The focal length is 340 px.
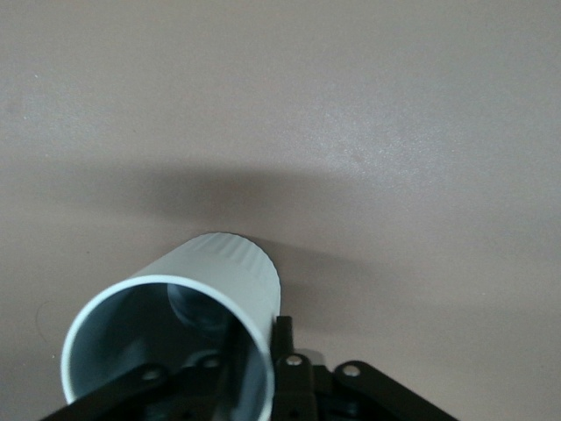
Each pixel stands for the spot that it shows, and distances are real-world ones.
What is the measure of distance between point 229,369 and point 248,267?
0.06 m

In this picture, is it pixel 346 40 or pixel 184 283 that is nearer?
pixel 184 283

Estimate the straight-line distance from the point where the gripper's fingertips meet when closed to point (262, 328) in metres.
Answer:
0.03

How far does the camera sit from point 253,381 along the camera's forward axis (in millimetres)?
148

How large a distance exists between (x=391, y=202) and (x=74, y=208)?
0.20m

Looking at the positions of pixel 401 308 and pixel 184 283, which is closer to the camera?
pixel 184 283

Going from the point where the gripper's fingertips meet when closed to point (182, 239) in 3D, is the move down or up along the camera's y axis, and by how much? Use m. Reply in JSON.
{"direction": "up", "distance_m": 0.041}

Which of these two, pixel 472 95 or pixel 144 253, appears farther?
pixel 144 253

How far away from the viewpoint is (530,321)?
0.708ft

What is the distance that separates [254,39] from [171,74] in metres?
0.06

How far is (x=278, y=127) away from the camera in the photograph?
0.682ft

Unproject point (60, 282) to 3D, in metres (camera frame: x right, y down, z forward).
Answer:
(-0.152, 0.049, 0.231)

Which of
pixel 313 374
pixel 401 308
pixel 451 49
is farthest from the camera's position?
pixel 401 308

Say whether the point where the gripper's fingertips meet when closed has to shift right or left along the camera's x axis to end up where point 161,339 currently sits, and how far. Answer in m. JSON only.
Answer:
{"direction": "left", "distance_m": 0.061}

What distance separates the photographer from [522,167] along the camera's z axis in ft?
0.67

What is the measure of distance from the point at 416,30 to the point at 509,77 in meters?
0.06

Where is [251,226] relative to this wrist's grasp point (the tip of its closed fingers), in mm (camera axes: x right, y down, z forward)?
(-9, -50, 54)

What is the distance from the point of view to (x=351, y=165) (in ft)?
0.69

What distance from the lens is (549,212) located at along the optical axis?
0.21m

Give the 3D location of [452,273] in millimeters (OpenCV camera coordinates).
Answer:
(108, 39, 214)

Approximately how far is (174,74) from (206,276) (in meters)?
0.13

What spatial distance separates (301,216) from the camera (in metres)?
0.21

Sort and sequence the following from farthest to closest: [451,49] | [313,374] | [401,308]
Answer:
[401,308]
[451,49]
[313,374]

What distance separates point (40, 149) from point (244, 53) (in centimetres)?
14.6

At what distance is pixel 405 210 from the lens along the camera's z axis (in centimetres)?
21.1

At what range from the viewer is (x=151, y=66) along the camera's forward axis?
0.21m

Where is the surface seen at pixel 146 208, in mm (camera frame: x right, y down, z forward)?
(-88, -2, 220)
